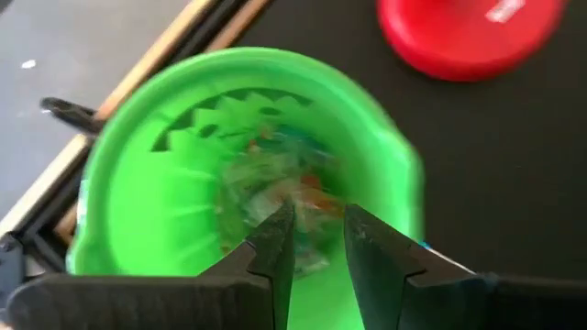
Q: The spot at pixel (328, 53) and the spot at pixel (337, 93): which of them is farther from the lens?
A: spot at pixel (328, 53)
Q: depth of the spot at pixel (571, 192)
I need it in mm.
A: 258
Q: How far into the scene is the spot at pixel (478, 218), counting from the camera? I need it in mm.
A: 263
